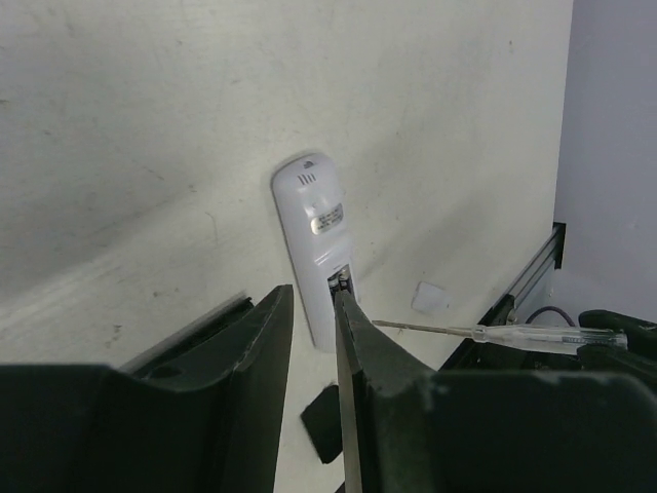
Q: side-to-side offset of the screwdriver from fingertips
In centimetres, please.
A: Right: 11.2 centimetres.
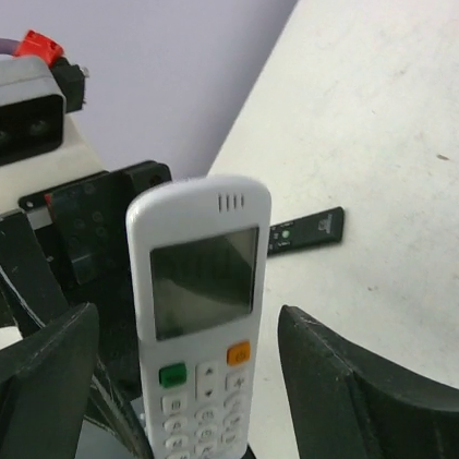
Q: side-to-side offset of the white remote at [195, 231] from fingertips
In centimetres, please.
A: Right: 0.3 centimetres.
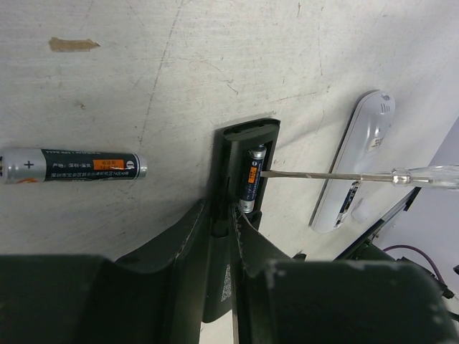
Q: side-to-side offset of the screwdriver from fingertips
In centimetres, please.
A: Right: 10.5 centimetres.
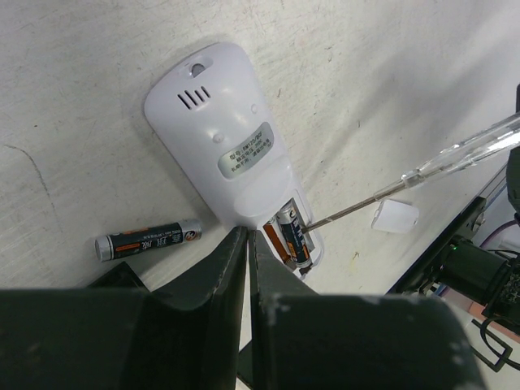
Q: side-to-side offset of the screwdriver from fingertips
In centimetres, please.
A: Right: 10.3 centimetres.
